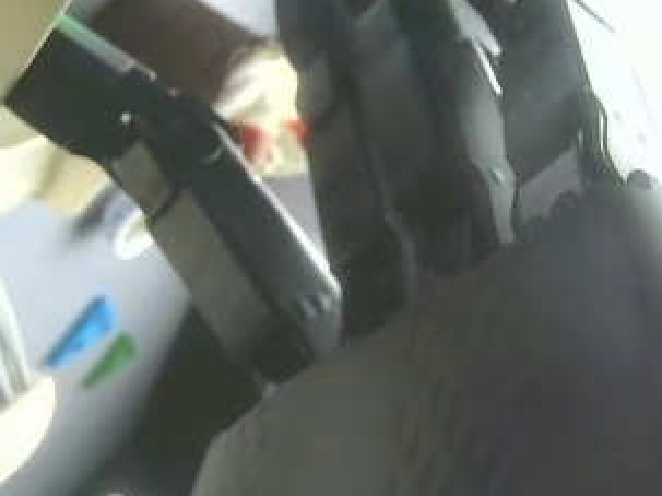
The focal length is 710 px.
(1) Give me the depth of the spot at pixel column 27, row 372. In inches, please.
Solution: The depth is 11.9 inches.
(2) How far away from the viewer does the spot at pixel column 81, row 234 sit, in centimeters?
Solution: I'd say 31.4 centimeters.
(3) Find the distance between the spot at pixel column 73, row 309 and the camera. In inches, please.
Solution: Estimated at 14.4 inches.
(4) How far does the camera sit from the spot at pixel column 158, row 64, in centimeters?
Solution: The camera is 20.6 centimeters from the spot at pixel column 158, row 64.
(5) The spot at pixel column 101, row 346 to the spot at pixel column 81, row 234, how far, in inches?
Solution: Estimated: 5.9 inches.
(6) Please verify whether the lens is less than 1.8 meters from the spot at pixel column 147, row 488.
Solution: Yes
